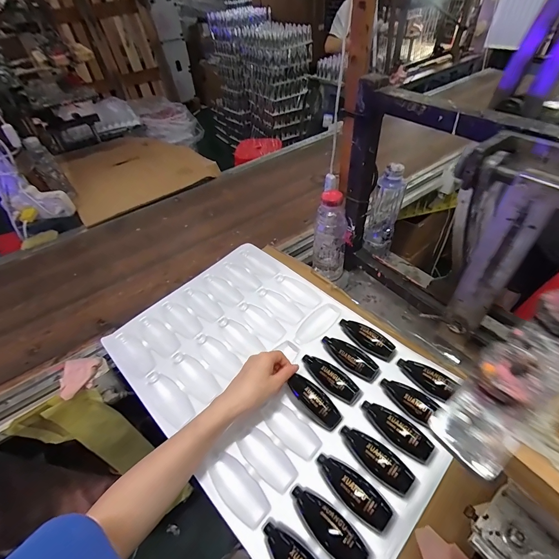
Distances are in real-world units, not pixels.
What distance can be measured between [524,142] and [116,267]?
0.884m

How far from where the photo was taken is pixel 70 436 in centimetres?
70.2

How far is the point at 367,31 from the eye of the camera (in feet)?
1.416

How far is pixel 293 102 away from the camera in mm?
2278

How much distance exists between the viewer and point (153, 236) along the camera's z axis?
95.8cm

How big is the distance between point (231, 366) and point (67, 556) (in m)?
0.307

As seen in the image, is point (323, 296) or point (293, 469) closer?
point (293, 469)

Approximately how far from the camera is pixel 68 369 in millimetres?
636

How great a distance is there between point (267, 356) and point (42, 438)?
592 millimetres

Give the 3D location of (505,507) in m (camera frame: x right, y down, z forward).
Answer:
(0.154, 0.156, 0.214)

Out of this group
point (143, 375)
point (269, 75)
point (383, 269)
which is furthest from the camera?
point (269, 75)

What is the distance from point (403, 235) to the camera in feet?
4.394

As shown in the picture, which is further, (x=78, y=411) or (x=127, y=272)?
(x=127, y=272)

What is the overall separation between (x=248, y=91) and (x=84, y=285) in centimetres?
232.7

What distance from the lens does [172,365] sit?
0.548m

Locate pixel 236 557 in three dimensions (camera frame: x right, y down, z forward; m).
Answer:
(-0.078, 0.502, 0.567)

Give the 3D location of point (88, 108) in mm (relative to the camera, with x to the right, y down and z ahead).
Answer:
(-1163, -1041, 1914)

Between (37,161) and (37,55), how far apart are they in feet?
1.698

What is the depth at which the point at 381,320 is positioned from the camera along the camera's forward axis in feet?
1.969

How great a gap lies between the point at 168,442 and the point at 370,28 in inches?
24.03

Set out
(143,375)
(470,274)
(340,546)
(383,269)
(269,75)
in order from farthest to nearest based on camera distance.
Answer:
(269,75)
(383,269)
(143,375)
(470,274)
(340,546)

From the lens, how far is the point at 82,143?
149.4cm

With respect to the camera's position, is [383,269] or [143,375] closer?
[143,375]
